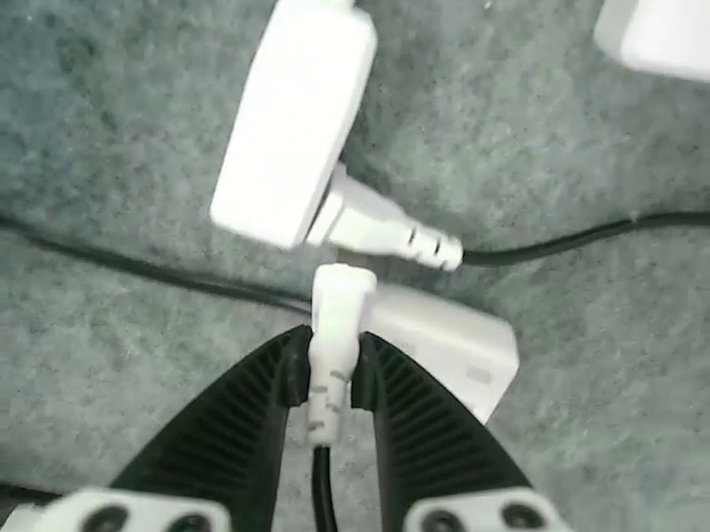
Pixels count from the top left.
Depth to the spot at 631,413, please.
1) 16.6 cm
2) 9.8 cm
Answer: 1
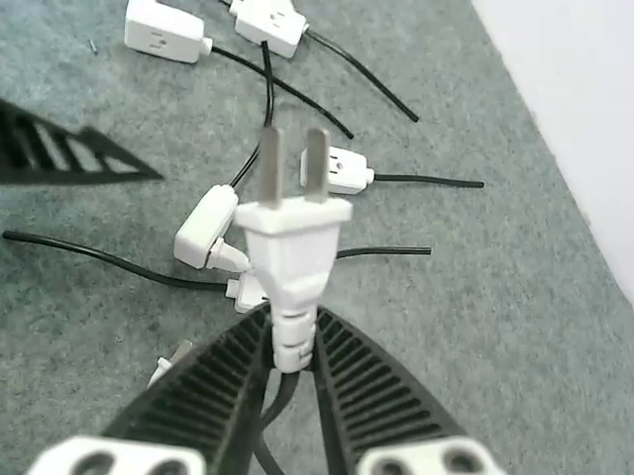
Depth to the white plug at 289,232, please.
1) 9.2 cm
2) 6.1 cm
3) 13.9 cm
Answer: 1
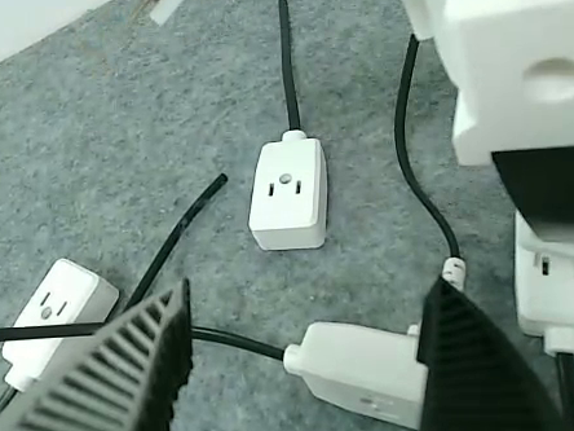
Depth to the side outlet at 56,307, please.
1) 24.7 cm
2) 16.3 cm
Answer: 1
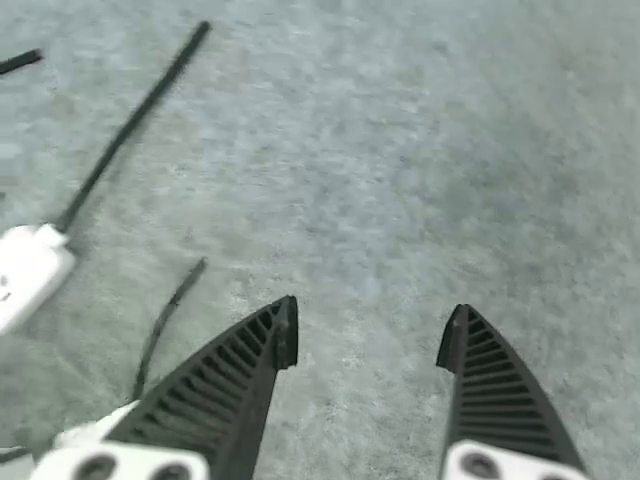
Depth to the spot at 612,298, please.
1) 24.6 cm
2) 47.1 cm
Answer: 1
